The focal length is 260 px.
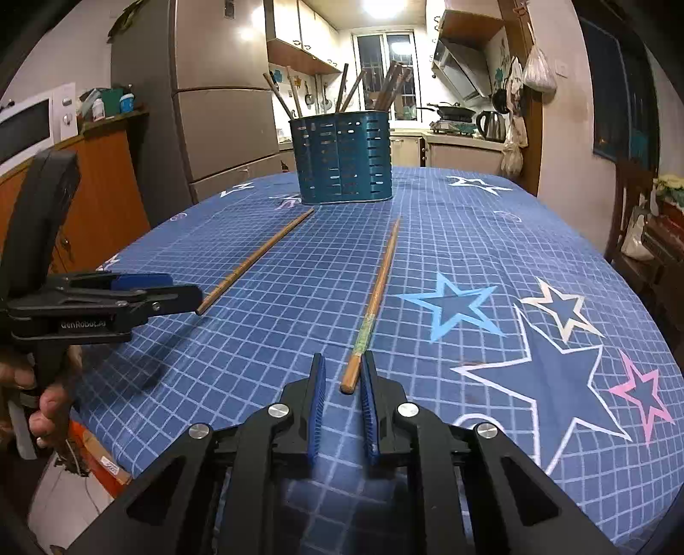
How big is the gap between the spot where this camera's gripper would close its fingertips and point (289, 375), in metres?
0.030

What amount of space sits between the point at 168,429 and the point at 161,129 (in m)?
1.029

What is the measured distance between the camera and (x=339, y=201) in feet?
1.259

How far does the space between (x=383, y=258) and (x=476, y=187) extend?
1.204 feet

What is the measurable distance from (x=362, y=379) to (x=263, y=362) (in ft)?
0.197

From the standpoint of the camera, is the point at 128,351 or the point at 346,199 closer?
the point at 128,351

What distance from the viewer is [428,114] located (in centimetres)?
259.9

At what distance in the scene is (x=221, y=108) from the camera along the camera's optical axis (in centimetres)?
74.2

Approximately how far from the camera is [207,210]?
481 mm

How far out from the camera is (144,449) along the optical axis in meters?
0.089

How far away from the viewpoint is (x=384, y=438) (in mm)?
69

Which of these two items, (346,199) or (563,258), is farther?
(346,199)

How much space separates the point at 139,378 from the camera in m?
0.131

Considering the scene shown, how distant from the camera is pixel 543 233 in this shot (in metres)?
0.253

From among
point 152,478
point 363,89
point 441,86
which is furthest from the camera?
point 363,89

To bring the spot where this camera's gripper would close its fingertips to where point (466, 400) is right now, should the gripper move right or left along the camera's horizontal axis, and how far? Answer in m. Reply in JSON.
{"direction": "right", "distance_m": 0.058}

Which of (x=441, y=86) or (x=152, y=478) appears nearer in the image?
(x=152, y=478)

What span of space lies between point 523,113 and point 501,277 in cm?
136.0

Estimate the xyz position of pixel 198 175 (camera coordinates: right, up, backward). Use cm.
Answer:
(-49.7, 40.3, -75.7)

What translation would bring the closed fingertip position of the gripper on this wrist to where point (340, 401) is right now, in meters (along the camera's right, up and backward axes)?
(-0.002, -0.016, 0.012)

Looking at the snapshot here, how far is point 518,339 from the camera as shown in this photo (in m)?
0.131

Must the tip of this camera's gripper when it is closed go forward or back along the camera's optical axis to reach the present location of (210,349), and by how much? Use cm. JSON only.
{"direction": "forward", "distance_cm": 2.3}

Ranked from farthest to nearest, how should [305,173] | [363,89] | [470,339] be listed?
[363,89] > [305,173] > [470,339]

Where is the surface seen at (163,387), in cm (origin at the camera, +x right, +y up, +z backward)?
(-10.8, -5.9, -12.6)

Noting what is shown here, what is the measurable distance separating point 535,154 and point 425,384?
140.3 centimetres

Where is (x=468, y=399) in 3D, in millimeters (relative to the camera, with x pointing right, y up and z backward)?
(60, -51, -107)

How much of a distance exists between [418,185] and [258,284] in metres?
0.361
